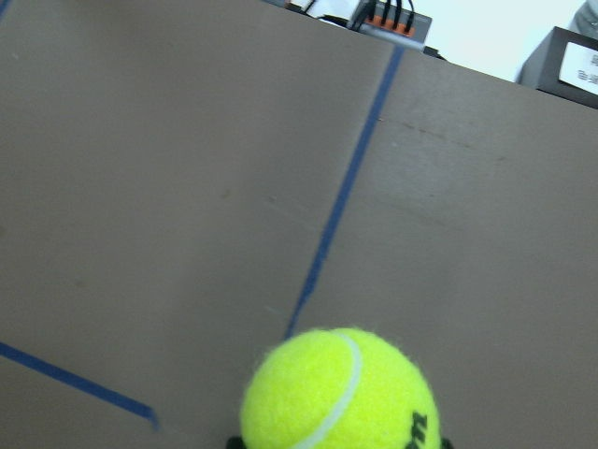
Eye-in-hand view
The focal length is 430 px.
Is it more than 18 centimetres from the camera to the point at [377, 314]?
Yes
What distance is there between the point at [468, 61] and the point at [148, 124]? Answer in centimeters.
38.1
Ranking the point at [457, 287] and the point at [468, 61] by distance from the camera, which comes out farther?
point at [468, 61]
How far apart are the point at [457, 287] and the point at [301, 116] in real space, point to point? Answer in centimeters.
21.2
